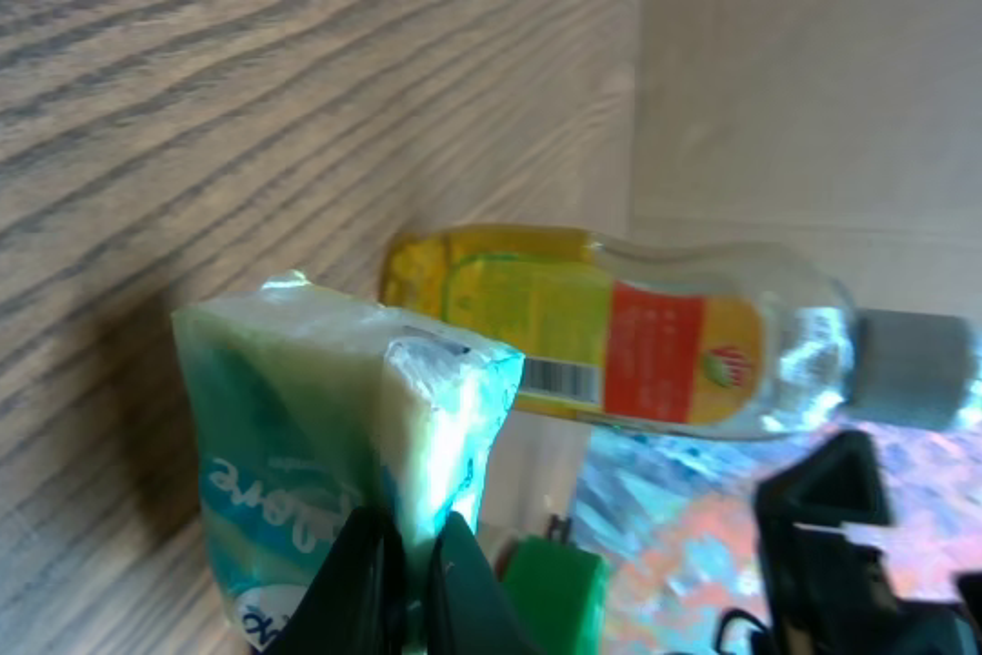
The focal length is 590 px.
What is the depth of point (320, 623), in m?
0.060
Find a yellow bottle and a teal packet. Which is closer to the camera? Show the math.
Yellow bottle: pixel (690, 342), depth ≈ 16.4 cm
Teal packet: pixel (351, 397), depth ≈ 8.4 cm
Depths: 8.4 < 16.4
Answer: teal packet
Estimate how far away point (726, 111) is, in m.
0.733
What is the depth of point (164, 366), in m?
0.124
